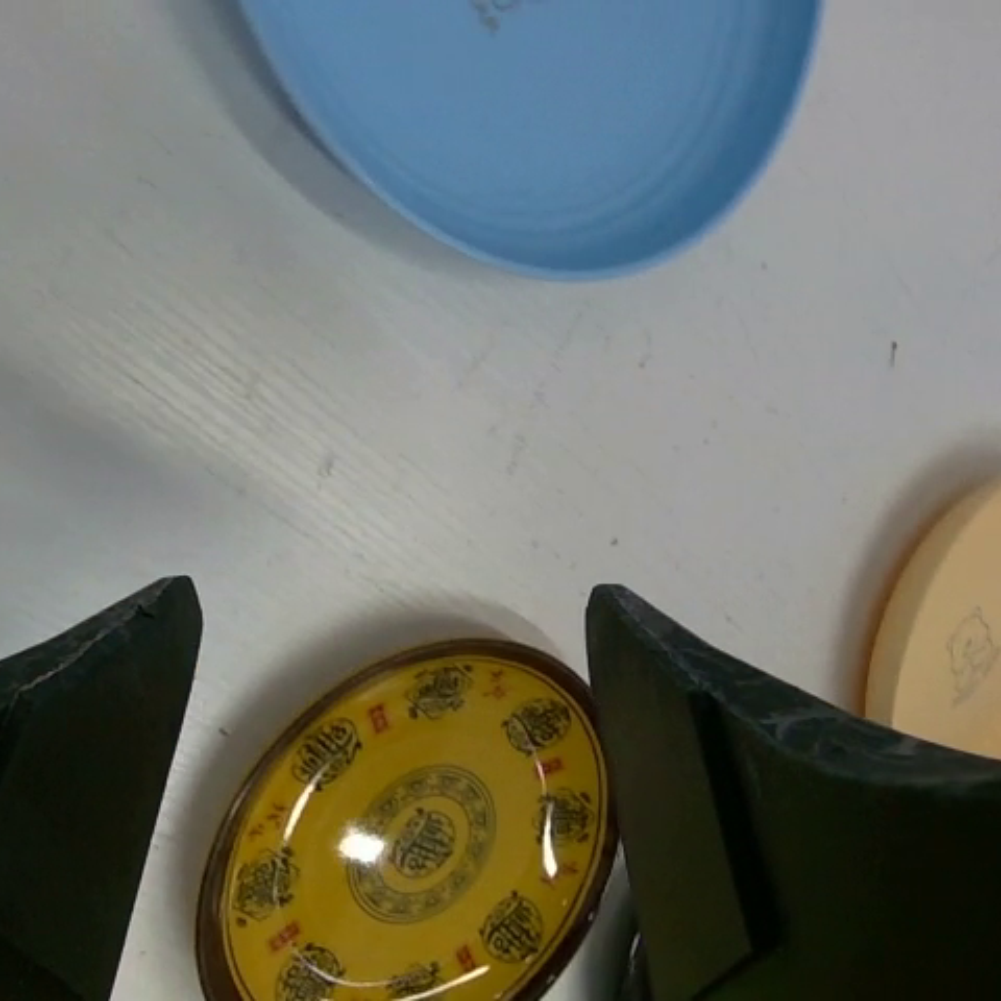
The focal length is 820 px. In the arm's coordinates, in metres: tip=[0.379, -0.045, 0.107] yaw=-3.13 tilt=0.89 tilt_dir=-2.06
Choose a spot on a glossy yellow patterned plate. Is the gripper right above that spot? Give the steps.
Glossy yellow patterned plate: at (416, 837)
Where the gripper would land: (235, 532)
Gap right in the picture ≈ 0.056 m
Gap up in the picture ≈ -0.106 m
Picture right, in the arm's axes = (cos(yaw), sin(yaw)) = (cos(-3.13), sin(-3.13)) = (-1.000, -0.012)
Picture up, in the arm's axes = (-sin(yaw), cos(yaw)) = (0.012, -1.000)
Move = gap right · picture right + gap up · picture up = 0.056 · (-1.000, -0.012) + (-0.106) · (0.012, -1.000) = (-0.057, 0.105) m
Target = tip + move = (0.379, -0.045) + (-0.057, 0.105) = (0.322, 0.060) m
Length of the move = √((-0.057)² + 0.105²) = 0.119 m
Lined up (within 0.02 m)? 0.119 ≥ 0.02, so no
